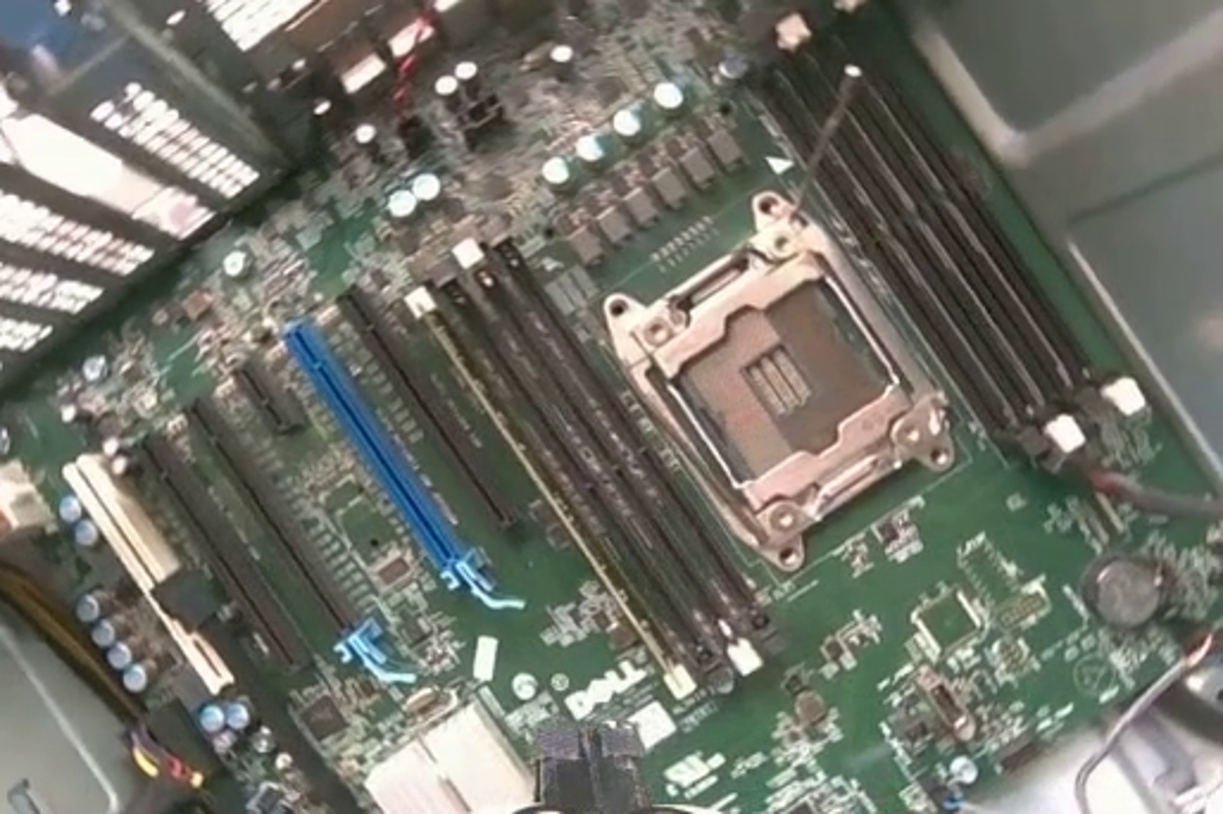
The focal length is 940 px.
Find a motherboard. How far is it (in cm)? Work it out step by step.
Location: (660, 389)
Edges: (205, 745), (1019, 206)
Apparent size = sqrt((1019 - 205)^2 + (745 - 206)^2) = 976 px
Actual size: about 30.8 cm
Depth = focal length * actual size / apparent size = 940 * 30.8 / 976 = 29.7 cm
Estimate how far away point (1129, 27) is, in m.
0.21
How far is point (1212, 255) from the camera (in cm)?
22.9
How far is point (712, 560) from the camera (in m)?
0.29
